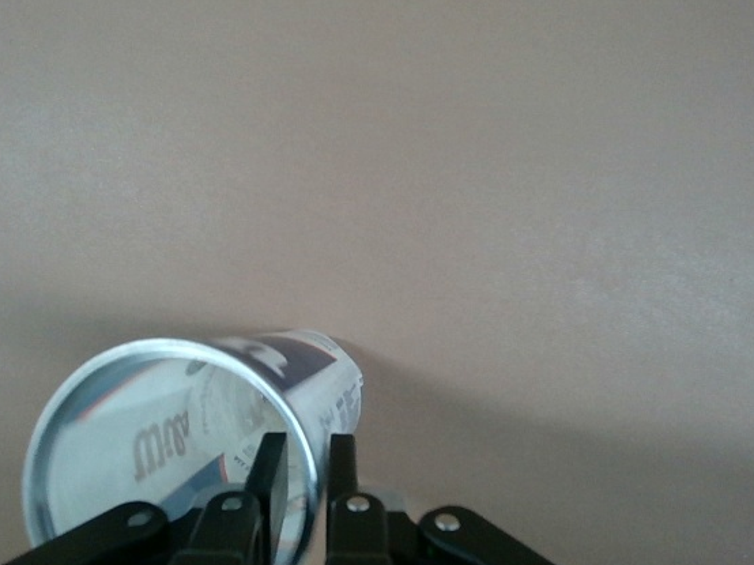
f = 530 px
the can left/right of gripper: Left
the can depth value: 0.208m
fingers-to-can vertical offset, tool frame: Up: 0.004m
